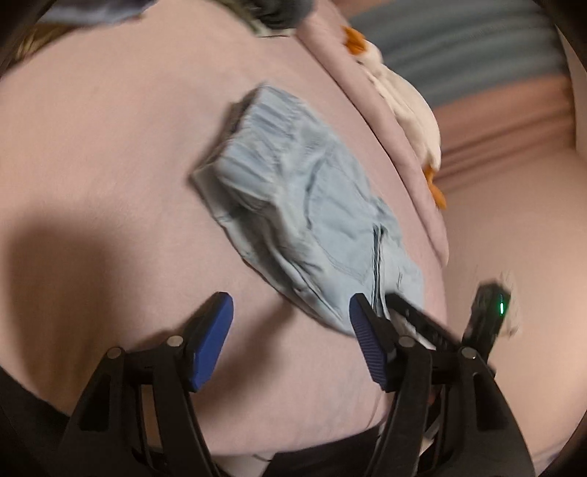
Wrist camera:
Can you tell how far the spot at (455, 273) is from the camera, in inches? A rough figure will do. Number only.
46
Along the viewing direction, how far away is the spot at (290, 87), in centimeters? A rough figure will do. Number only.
27
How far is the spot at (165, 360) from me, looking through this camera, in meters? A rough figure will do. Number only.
0.06
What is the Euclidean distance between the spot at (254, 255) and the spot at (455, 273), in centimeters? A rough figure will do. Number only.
150
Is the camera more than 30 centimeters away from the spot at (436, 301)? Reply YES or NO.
YES
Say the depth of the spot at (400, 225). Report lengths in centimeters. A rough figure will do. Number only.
48
